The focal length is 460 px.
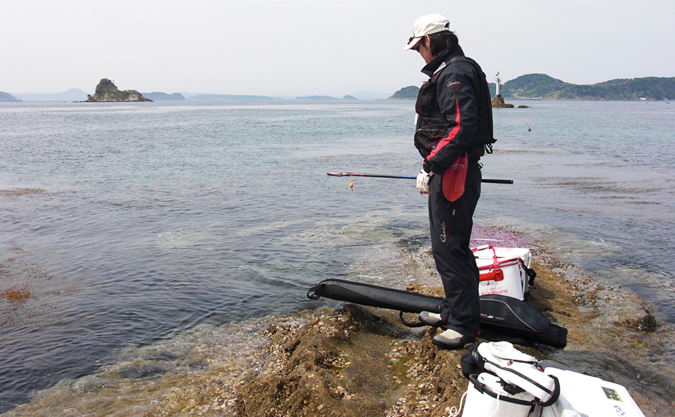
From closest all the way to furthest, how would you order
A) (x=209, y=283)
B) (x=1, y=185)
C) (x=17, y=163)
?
(x=209, y=283) → (x=1, y=185) → (x=17, y=163)

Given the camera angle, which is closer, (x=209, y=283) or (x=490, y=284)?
(x=490, y=284)

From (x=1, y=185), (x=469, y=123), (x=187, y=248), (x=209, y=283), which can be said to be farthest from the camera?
(x=1, y=185)

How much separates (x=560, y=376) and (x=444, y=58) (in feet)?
8.15

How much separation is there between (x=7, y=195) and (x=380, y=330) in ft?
41.5

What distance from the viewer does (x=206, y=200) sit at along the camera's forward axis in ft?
40.4

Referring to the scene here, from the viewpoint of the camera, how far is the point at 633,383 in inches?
154

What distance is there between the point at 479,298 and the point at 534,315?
559mm

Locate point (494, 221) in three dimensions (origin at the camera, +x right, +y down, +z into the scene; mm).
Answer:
(3395, 273, 9875)

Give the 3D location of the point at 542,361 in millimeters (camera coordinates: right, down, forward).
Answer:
(1339, 1002, 2986)

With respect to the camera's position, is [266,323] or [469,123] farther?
[266,323]

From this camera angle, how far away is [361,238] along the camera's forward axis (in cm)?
880

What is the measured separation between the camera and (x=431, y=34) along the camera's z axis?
3709 millimetres

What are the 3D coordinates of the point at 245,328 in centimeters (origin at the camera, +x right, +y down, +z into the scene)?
(-104, 136, 520)

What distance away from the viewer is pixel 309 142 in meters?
29.2

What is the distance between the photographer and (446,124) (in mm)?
3693

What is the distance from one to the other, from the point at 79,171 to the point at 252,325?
14.8 meters

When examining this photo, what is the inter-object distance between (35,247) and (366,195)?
795 centimetres

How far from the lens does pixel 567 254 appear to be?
7.57 m

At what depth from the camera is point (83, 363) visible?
4578 millimetres

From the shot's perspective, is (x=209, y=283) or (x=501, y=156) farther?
(x=501, y=156)

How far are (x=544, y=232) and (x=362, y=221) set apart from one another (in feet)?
12.1

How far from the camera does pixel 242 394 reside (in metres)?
3.75
